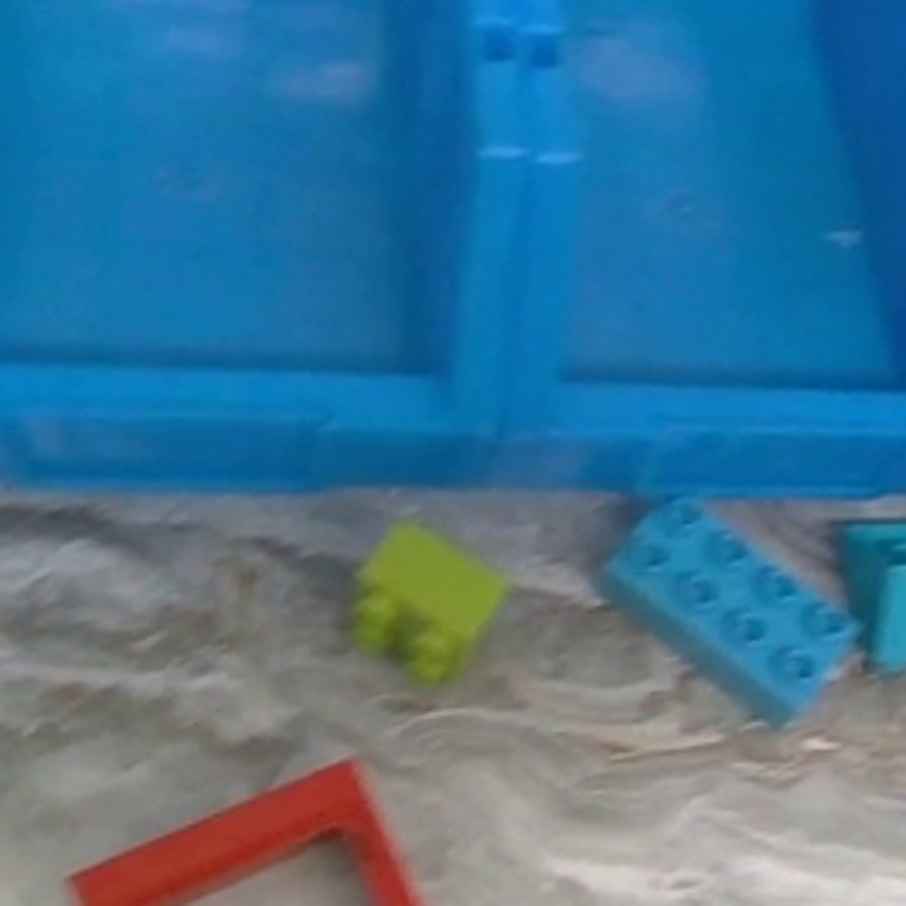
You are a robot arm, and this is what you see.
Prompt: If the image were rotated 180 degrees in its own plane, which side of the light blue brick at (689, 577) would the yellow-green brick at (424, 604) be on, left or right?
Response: right

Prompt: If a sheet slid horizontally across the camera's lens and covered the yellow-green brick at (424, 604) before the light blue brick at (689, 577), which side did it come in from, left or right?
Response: left

